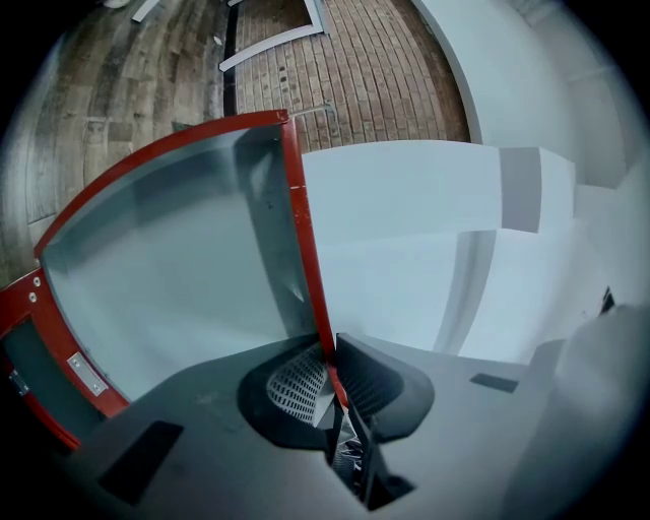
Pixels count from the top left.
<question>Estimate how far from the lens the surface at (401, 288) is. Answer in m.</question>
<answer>I'd estimate 0.91m.</answer>
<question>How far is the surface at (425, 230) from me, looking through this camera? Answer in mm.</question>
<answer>The surface at (425, 230) sits about 614mm away.</answer>
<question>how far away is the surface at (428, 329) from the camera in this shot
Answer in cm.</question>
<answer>100cm or so.</answer>
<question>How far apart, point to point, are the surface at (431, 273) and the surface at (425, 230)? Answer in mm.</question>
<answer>It comes to 384mm.</answer>
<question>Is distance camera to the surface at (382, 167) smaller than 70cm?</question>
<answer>yep</answer>
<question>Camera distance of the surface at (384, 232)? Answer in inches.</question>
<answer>Around 25in.</answer>
